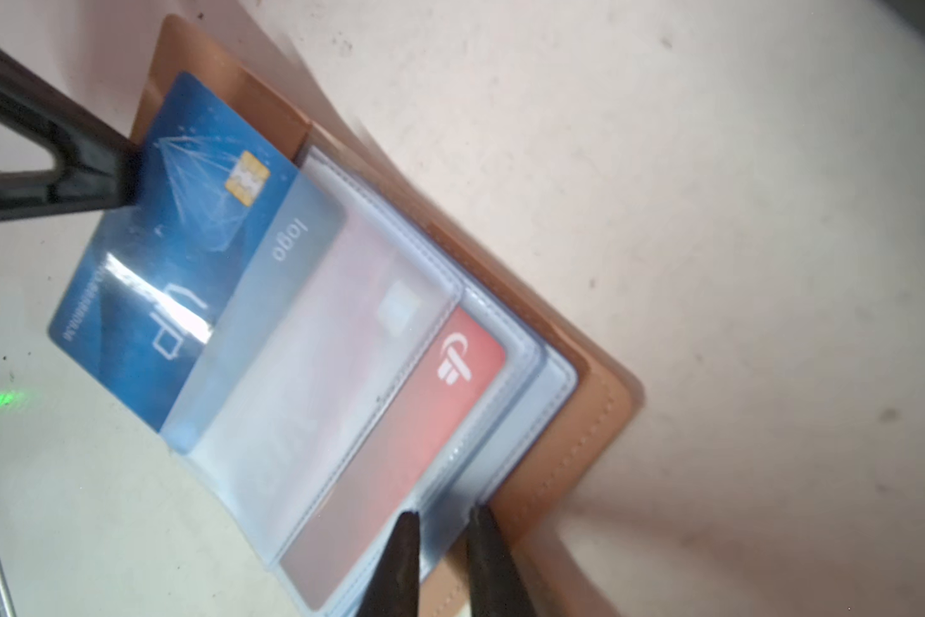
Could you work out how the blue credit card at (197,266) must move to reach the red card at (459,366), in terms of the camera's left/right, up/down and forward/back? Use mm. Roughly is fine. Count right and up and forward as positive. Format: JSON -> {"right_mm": 68, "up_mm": -21, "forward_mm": -19}
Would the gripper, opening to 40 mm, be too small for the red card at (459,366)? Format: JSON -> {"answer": false}
